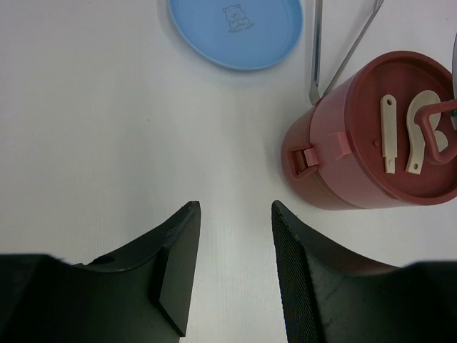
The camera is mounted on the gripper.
The off-center distance of the maroon lid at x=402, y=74 from the gripper centerline is 160 millimeters right.
Looking down the gripper's axis, the fingertips are behind the maroon lid by 161 millimeters.
